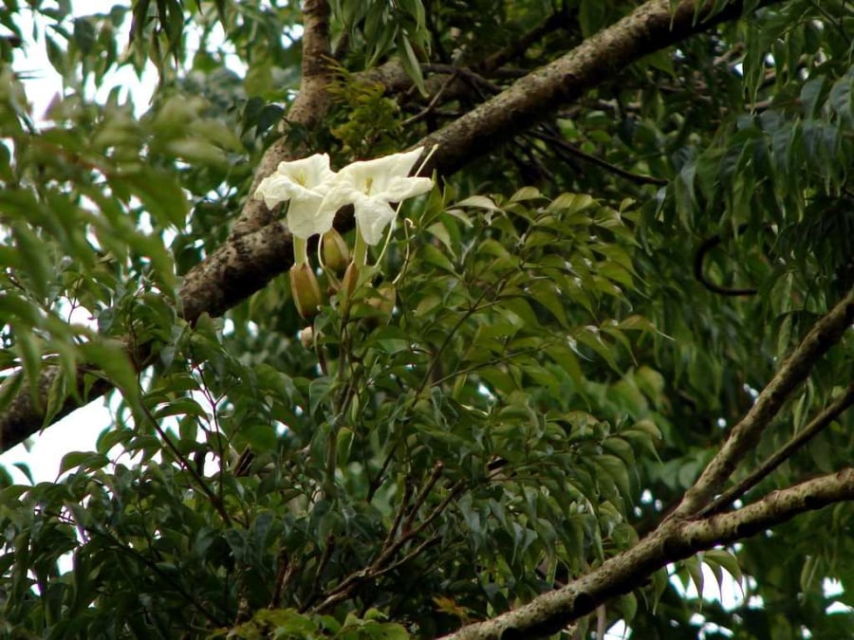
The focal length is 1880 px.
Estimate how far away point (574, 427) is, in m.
1.217
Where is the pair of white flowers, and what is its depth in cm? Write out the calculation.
Position in the image: (340, 192)
Endpoints: (254, 196), (431, 183)
Size in pixels = √((431 - 254)² + (196 - 183)²) = 177 px
True size ≈ 11.4 cm
Distance = focal length · true size / size in pixels = 1880 · 11.4 / 177 = 121.1 cm
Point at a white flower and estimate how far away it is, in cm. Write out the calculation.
Position in the image: (376, 191)
Endpoints: (324, 215), (422, 150)
Size in pixels = √((422 - 324)² + (215 - 150)²) = 118 px
True size ≈ 7.6 cm
Distance = focal length · true size / size in pixels = 1880 · 7.6 / 118 = 121.1 cm
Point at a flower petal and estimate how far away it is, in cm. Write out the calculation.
Position in the image: (372, 217)
Endpoints: (365, 195), (377, 243)
Size in pixels = √((377 - 365)² + (243 - 195)²) = 49 px
True size ≈ 3.1 cm
Distance = focal length · true size / size in pixels = 1880 · 3.1 / 49 = 118.9 cm
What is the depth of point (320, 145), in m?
1.612
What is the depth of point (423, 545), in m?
1.184
